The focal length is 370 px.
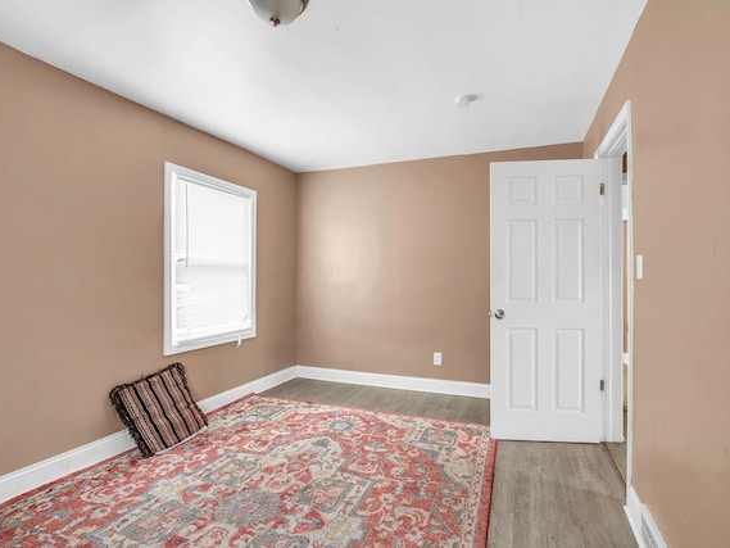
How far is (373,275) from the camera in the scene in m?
4.23

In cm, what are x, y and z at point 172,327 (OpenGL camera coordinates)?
(-153, -43, -306)

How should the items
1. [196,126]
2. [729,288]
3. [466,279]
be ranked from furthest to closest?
[466,279] > [196,126] > [729,288]

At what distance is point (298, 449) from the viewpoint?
2642 mm

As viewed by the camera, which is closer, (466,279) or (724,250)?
(724,250)

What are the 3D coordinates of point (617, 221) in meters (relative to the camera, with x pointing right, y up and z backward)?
(1.82, 0.38, -2.59)

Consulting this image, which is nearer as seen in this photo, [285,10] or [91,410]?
[285,10]

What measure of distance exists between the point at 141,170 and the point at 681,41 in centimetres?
320

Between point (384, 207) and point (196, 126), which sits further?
point (384, 207)

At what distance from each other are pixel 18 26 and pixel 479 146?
3318 mm

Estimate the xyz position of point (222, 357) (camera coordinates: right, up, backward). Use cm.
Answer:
(-132, -78, -354)

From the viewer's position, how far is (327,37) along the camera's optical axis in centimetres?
200

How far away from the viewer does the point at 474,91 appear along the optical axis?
2.54 meters

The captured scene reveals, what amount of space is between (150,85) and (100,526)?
2.59m

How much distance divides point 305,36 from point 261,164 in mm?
2207

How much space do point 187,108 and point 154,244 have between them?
1.07 metres

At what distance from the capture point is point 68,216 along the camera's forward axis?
7.92 ft

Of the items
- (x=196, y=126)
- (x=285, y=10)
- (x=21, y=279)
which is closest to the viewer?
(x=285, y=10)

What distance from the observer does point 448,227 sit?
389cm

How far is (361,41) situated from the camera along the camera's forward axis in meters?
2.02

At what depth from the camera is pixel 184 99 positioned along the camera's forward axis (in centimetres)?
276

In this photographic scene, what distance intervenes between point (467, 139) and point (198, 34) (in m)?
2.32

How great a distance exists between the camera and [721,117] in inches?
41.7
